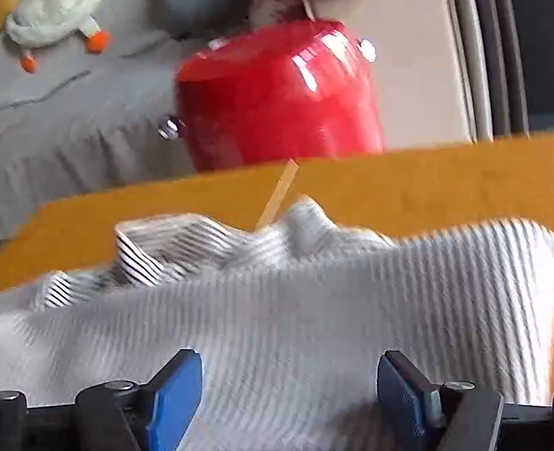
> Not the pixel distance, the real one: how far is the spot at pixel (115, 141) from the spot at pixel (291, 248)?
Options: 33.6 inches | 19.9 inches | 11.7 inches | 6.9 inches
33.6 inches
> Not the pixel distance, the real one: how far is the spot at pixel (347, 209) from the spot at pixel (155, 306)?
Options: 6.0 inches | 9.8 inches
6.0 inches
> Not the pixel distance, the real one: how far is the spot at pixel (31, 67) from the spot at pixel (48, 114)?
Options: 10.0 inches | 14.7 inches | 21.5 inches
21.5 inches
